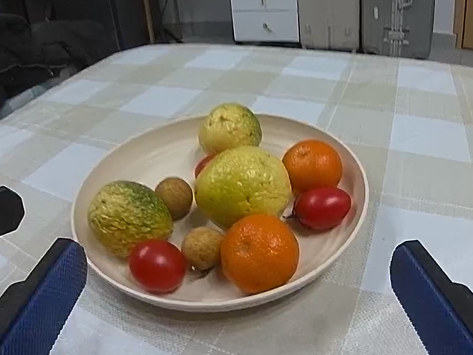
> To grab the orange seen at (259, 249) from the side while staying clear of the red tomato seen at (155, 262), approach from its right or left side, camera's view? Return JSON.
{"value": "right"}
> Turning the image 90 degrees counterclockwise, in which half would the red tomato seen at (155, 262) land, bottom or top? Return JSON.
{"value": "bottom"}
